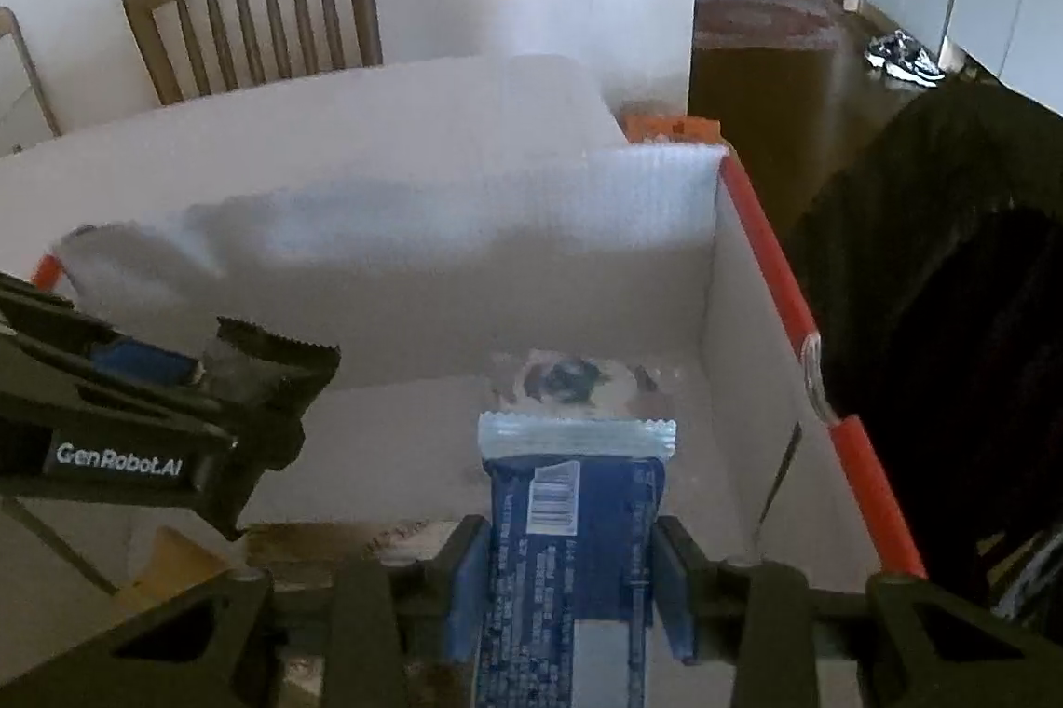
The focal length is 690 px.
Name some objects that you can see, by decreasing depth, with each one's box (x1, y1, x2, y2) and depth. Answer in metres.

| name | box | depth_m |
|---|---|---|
| sneaker | [865, 31, 917, 70] | 2.139 |
| sneaker | [885, 43, 945, 88] | 2.062 |

